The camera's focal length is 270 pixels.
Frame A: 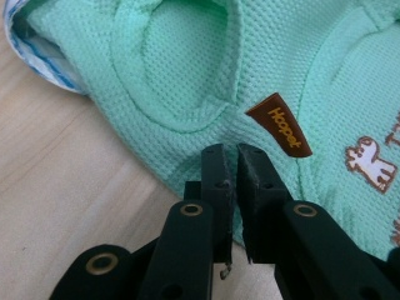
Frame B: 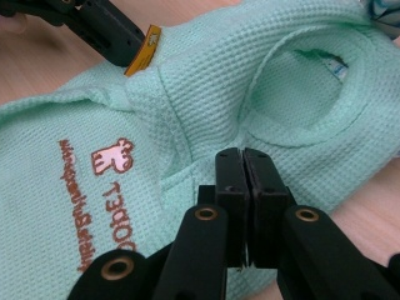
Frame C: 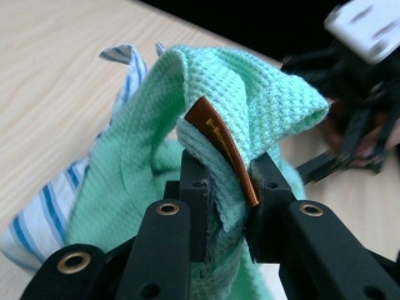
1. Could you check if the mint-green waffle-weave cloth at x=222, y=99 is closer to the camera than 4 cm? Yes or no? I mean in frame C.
No
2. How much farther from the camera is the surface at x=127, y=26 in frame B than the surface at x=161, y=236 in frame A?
9.9 cm
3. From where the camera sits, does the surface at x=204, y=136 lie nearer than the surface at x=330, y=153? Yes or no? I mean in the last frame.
Yes
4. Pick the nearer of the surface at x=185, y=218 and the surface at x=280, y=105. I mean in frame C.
The surface at x=185, y=218
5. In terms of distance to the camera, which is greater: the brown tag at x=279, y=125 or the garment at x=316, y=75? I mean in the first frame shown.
The garment
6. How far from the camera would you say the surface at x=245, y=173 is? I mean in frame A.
8.5 cm
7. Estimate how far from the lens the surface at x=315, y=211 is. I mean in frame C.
7.2 cm
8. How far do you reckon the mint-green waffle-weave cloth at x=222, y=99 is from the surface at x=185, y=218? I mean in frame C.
4.4 cm
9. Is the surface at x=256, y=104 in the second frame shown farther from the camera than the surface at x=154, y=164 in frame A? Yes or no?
Yes
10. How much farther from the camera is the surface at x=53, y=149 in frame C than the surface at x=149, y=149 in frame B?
6.9 cm
